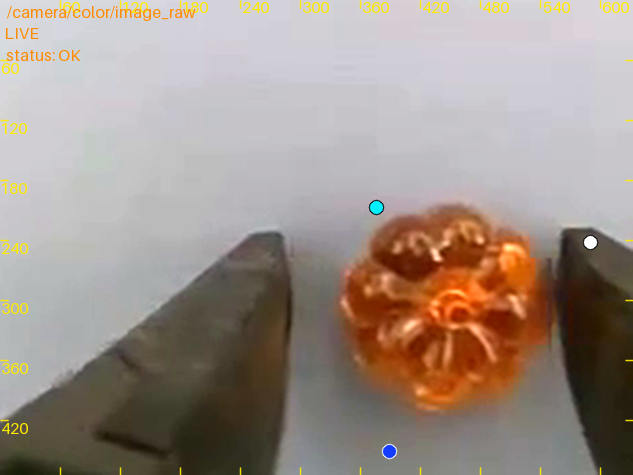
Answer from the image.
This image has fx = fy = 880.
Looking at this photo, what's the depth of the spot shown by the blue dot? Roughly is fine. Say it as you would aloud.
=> eleven centimetres
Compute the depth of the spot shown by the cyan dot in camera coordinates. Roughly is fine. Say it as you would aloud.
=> eleven centimetres
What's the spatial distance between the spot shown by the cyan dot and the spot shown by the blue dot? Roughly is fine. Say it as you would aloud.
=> three centimetres
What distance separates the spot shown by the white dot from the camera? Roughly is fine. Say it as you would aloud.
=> ten centimetres
